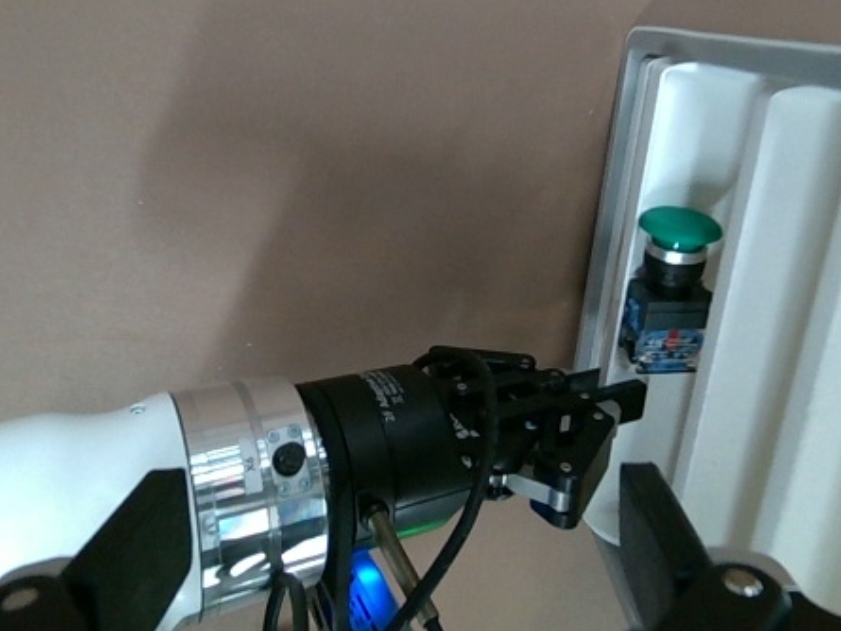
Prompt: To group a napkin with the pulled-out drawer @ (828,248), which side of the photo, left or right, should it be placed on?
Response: right

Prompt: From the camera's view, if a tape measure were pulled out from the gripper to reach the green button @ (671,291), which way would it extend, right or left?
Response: right

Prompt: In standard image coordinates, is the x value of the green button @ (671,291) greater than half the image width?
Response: yes

